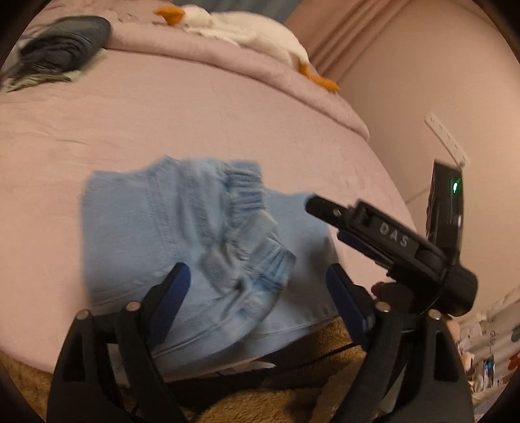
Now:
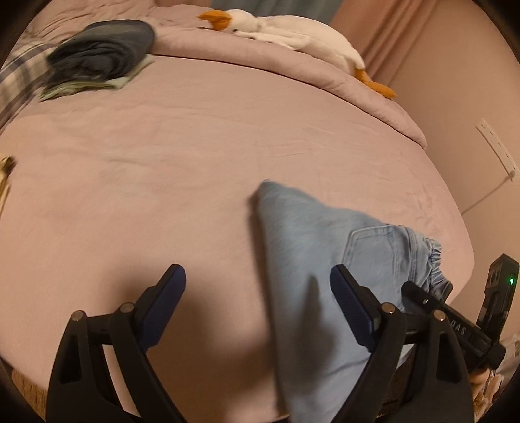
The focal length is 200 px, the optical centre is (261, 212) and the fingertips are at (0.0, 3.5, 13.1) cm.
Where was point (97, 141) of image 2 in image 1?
[50, 125]
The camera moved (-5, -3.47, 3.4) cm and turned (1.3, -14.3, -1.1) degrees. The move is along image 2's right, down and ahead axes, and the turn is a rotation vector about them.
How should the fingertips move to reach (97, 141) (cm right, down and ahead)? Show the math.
In image 1: (50, 125)
Lens distortion: too large to triangulate
Depth by eye: about 16.9 cm
Right of the camera: about -19.8 cm
Down from the camera: about -8.6 cm
From the fingertips = (right, down, depth) - fingertips = (-19.8, -8.6, 16.9) - (0.0, 3.5, 13.1) = (-19.8, -12.1, 3.8) cm
If I closed now, would that point be between the fingertips? no
